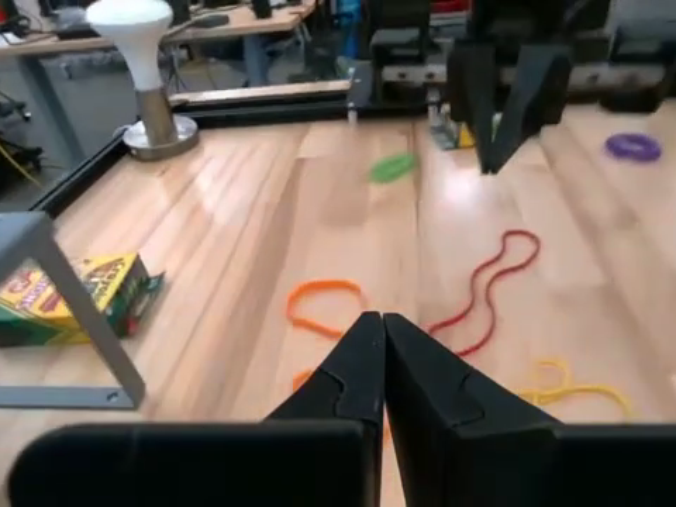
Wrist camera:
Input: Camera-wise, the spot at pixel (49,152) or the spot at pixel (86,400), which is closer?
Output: The spot at pixel (86,400)
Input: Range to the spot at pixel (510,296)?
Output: Around 0.323 m
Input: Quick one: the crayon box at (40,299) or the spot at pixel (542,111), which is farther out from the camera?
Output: The crayon box at (40,299)
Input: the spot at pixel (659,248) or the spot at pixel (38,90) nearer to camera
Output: The spot at pixel (659,248)
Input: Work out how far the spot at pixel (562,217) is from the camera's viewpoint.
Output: Around 0.392 m
